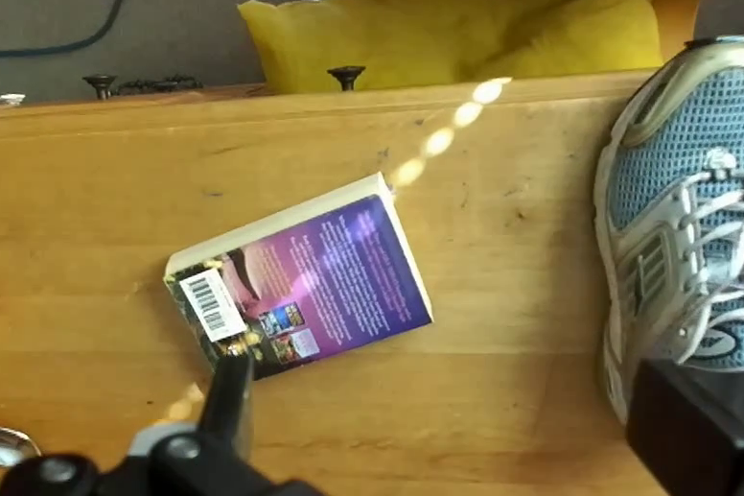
Q1. Compute the real length of the purple paperback book at (311, 276).
A1. 16.9 cm

Q2. How wide does the purple paperback book at (311, 276) measure?
A2. 11.1 cm

Q3. Quick check: how far is the spoon at (2, 445) from the wooden desk at (502, 438)?
A3. 42.0 cm

Q4. From this vantage point, how far off is the purple paperback book at (311, 276)?
A4. 49.3 cm

